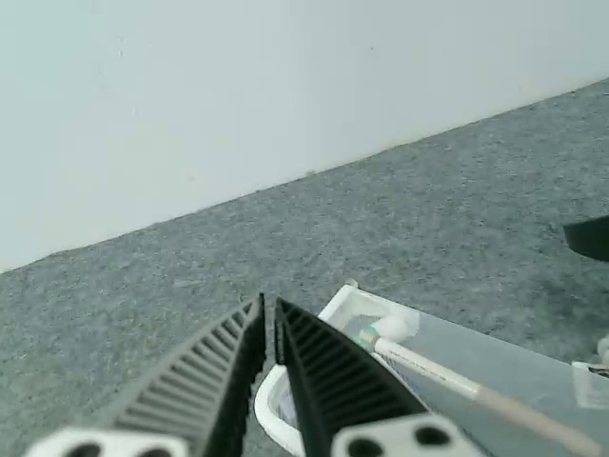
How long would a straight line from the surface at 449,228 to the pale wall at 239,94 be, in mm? Around 248 mm, point to point.
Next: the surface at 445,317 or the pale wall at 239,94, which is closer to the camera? The surface at 445,317 is closer to the camera.
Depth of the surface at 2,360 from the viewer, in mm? Looks like 331 mm.
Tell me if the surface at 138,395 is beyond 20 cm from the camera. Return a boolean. false
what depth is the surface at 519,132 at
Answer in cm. About 43.3 cm.
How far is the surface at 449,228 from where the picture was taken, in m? The surface at 449,228 sits about 0.346 m away.
